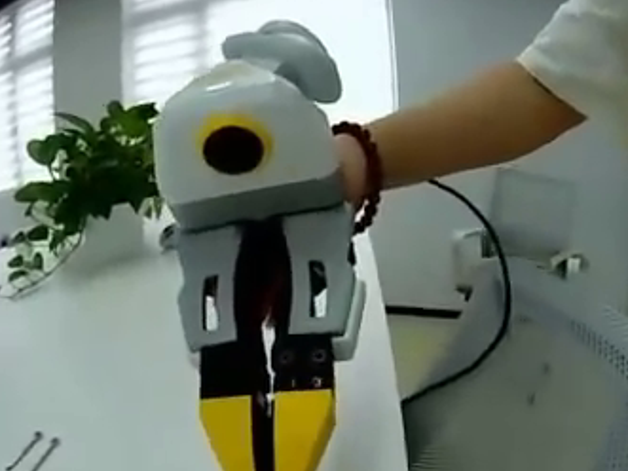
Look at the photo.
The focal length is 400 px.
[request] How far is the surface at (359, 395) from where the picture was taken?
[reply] About 13.6 in
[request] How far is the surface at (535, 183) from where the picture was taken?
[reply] About 79.8 in
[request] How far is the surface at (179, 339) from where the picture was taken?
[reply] About 17.7 in
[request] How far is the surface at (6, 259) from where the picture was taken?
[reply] About 36.1 in
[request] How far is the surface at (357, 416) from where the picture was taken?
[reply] About 12.4 in
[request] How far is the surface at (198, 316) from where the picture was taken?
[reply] About 6.1 in
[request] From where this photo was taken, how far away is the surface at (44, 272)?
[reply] About 27.6 in
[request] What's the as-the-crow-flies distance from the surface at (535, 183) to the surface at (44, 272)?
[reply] About 90.0 in
